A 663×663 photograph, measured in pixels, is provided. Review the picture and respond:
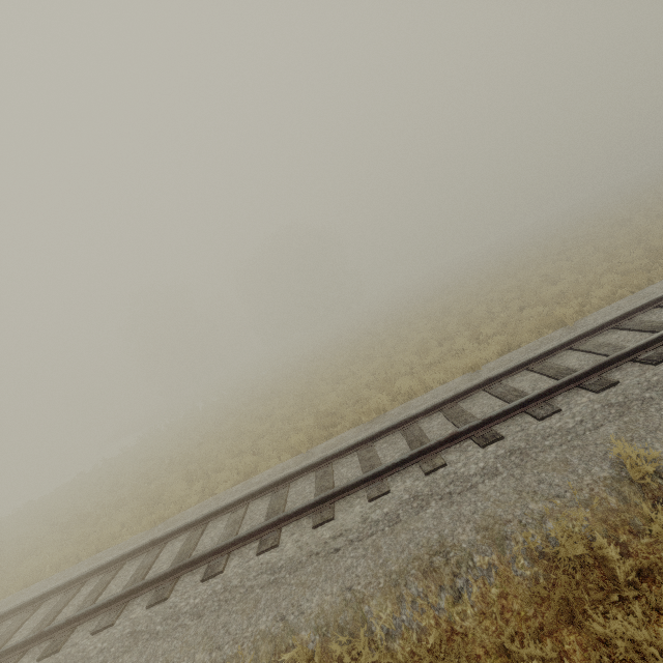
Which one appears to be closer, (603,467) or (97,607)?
(603,467)

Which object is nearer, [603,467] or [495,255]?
[603,467]

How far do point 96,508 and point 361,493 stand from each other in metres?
14.7

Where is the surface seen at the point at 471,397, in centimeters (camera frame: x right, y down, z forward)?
(324, 152, 764)

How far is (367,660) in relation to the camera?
3691 mm

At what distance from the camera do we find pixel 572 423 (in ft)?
17.5

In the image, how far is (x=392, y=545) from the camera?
4.81 meters

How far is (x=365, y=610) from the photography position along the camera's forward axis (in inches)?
165

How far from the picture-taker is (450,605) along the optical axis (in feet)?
13.0

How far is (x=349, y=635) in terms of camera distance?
409 centimetres

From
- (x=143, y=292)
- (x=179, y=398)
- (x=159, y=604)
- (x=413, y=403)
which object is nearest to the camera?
(x=159, y=604)

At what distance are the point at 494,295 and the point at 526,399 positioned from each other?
1341 cm

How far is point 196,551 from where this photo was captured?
685 centimetres

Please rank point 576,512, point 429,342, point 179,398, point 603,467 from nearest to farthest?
1. point 576,512
2. point 603,467
3. point 429,342
4. point 179,398

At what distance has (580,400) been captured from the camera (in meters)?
5.69

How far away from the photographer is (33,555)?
12641 millimetres

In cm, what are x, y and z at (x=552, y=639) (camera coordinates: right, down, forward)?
(226, 315, 339)

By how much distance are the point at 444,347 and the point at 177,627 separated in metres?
11.4

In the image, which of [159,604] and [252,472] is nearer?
[159,604]
